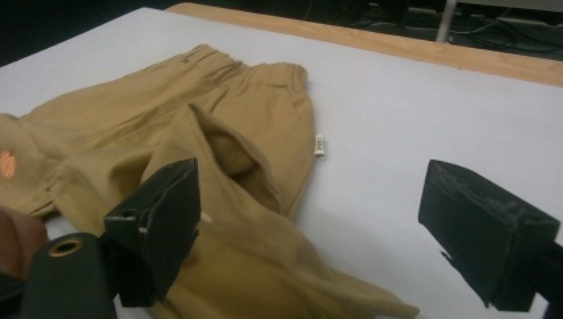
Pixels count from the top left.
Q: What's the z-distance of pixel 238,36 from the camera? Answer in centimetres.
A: Roughly 44.0cm.
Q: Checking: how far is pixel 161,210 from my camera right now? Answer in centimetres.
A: Roughly 6.8cm.
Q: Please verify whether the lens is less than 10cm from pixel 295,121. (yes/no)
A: No.
